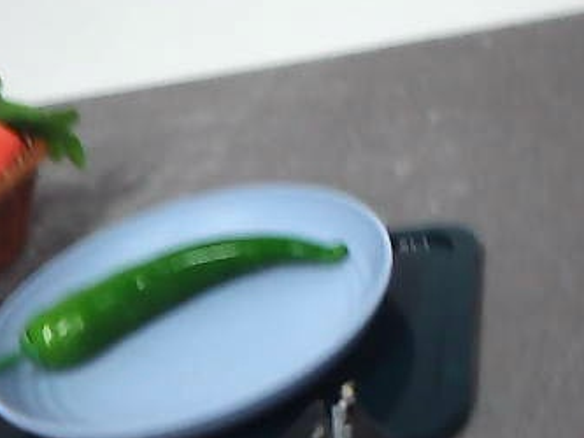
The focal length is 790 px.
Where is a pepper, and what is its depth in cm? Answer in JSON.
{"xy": [67, 333], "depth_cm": 36.8}
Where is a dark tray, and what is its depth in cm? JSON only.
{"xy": [411, 365], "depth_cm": 33.4}
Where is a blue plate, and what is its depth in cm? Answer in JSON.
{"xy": [223, 356], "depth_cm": 36.3}
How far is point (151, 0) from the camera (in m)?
0.738
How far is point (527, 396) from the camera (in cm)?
30.8
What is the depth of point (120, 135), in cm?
67.5
